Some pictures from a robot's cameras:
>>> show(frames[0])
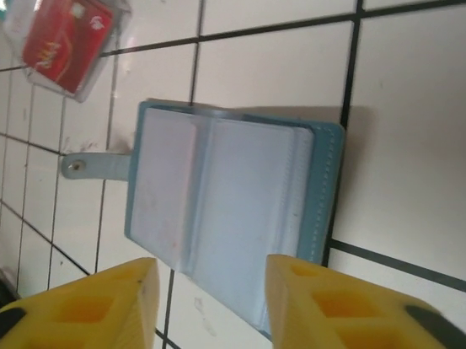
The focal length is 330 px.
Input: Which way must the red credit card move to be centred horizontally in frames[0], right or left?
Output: right
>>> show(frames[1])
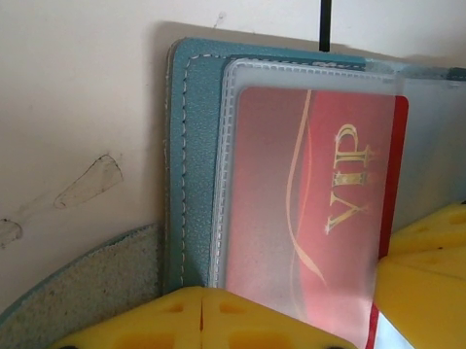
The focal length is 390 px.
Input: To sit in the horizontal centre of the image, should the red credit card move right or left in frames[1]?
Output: left
